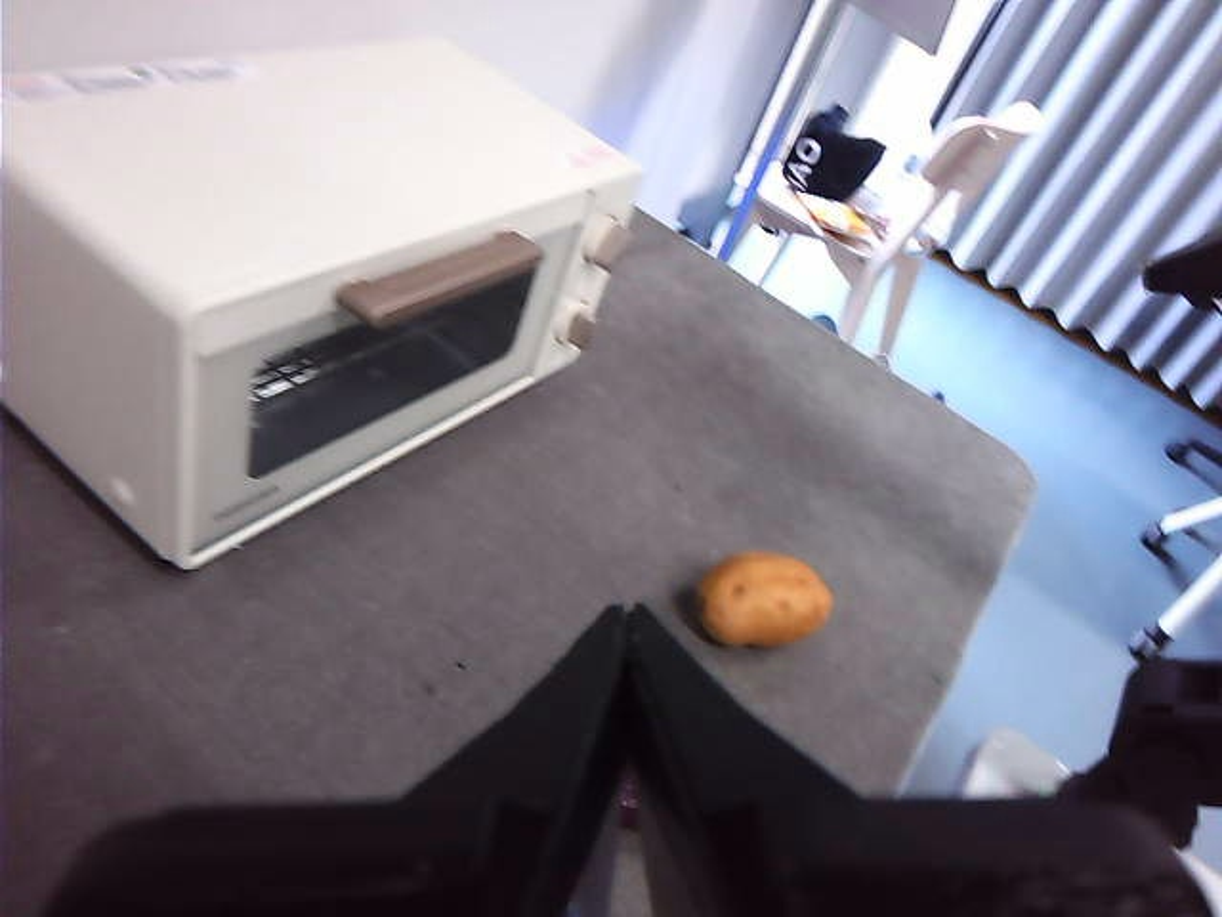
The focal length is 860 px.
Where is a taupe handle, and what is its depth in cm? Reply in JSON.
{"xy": [388, 300], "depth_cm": 42.7}
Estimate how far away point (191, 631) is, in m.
0.48
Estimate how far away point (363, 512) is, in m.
0.57
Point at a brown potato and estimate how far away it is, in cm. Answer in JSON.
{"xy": [760, 600], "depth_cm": 56.3}
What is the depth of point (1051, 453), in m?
2.49
